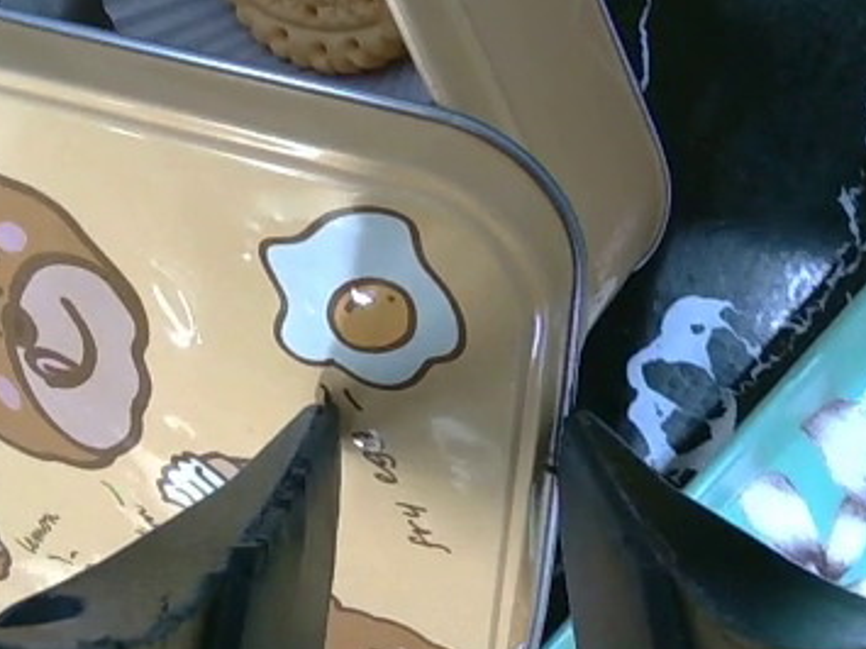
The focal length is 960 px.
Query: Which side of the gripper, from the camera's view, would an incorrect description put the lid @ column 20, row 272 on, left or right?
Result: Right
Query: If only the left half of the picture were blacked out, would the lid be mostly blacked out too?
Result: Yes
